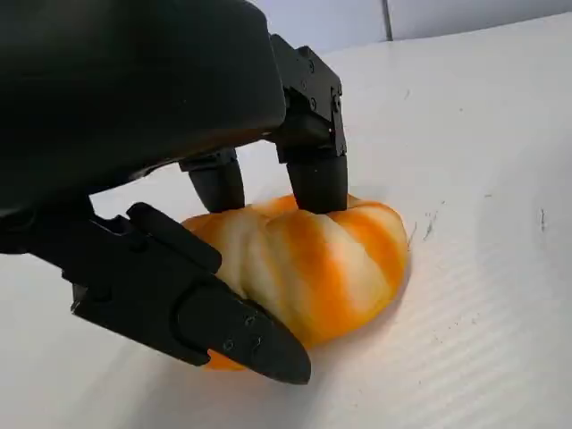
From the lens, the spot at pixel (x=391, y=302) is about 5.8 in away.
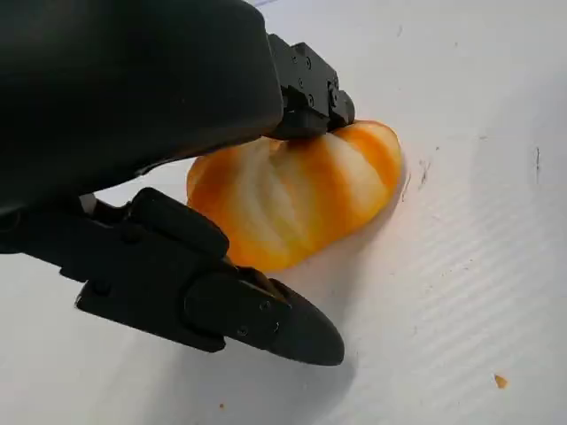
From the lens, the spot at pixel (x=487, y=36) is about 9.0 in away.
